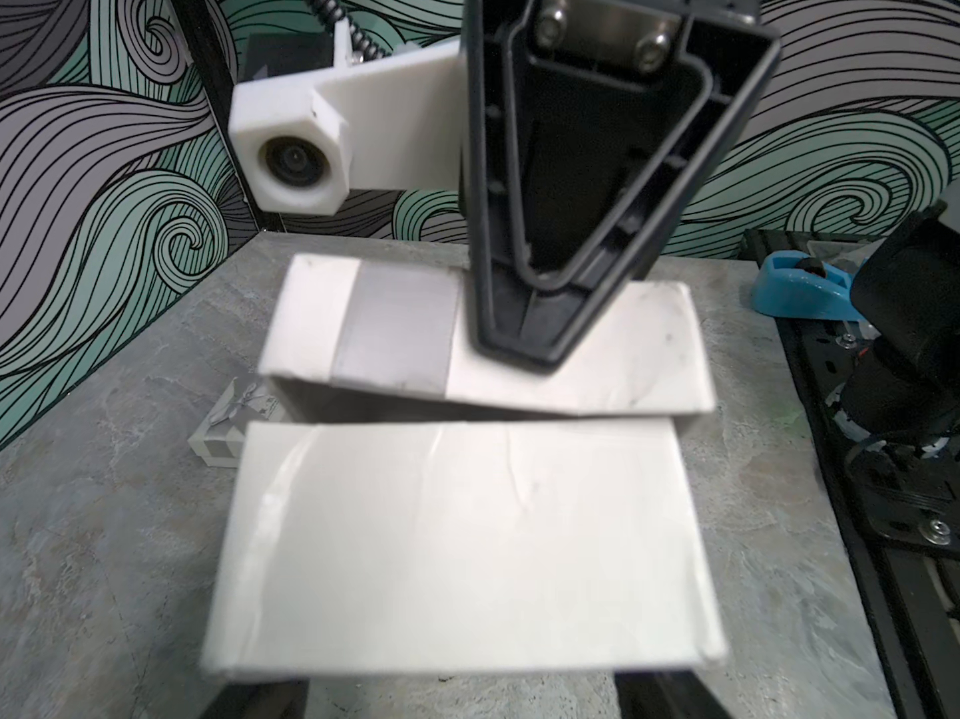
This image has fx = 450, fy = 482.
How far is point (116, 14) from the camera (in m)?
0.536
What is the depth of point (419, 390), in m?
0.075
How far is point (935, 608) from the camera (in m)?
0.264
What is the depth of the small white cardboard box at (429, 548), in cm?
6.3
